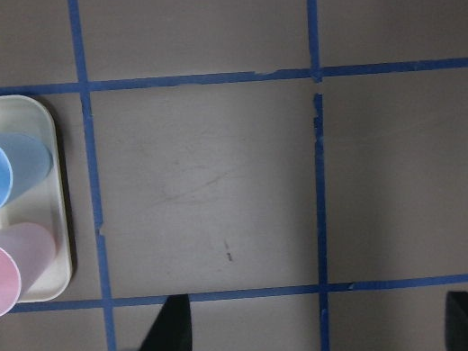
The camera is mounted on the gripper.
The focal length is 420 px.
Question: Measure how far the pink cup near 23,247 is from the gripper's fingertips. Roughly is fine. Don't use digits.
Answer: thirty-five centimetres

Question: Relative to my fingertips, how far to the side is the blue cup near 22,158? Roughly is fine. Don't use digits.
Answer: twenty-five centimetres left

Question: In this camera frame, is the blue cup near 22,158 above or below where the gripper is pointing, i.e. should it move up or down?
Answer: up

Question: Tell me whether the jaws would still fall short of the blue cup near 22,158 once pushed 14 centimetres along their axis.
Answer: yes

